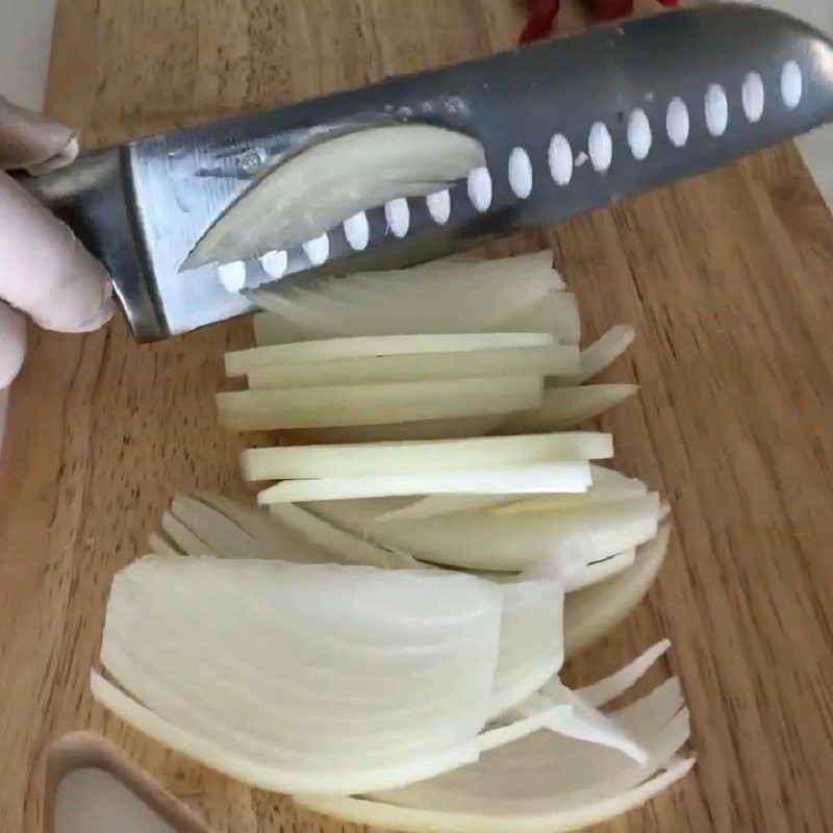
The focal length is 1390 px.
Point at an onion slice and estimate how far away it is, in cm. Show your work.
Location: (303, 669)
Edges: (103, 650), (490, 684)
Size in pixels = sqrt((490 - 103)^2 + (684 - 650)^2) = 388 px
True size: about 7.1 cm
Depth = focal length * true size / size in pixels = 1390 * 7.1 / 388 = 25.4 cm
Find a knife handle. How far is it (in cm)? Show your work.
Location: (104, 227)
Edges: (71, 165), (160, 335)
Size in pixels = sqrt((160 - 71)^2 + (335 - 165)^2) = 192 px
True size: about 3.7 cm
Depth = focal length * true size / size in pixels = 1390 * 3.7 / 192 = 26.8 cm
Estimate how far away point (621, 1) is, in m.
0.350
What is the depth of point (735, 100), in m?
0.304
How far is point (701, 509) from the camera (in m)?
0.286
